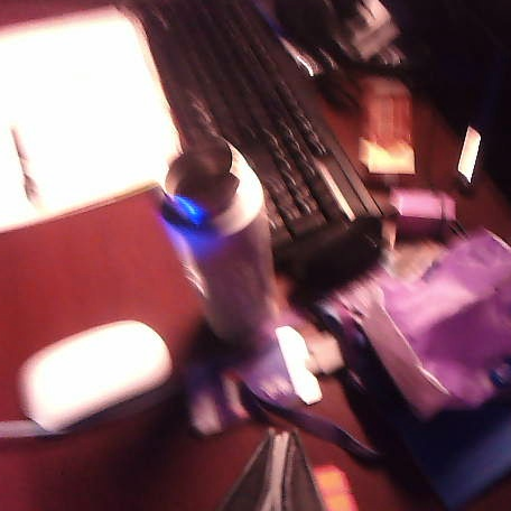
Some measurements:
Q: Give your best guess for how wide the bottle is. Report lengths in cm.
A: 5.7 centimetres
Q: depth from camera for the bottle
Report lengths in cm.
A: 31.0 centimetres
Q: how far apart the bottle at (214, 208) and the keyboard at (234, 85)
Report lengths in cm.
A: 34.4 centimetres
